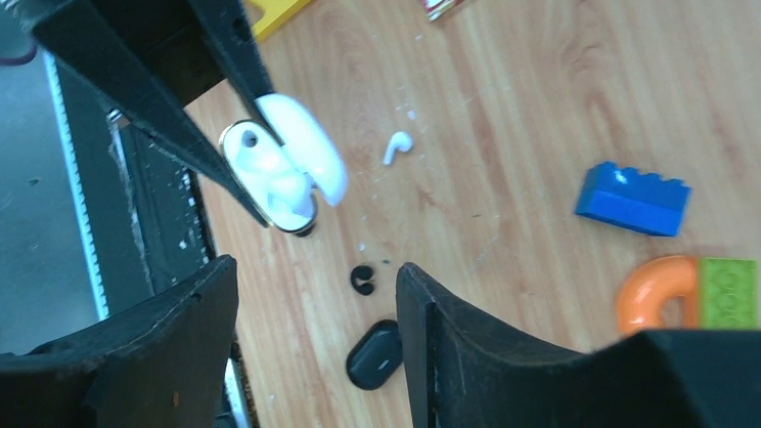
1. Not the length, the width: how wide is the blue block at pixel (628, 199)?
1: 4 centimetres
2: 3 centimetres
1
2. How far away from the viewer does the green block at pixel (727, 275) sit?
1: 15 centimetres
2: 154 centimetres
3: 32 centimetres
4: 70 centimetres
3
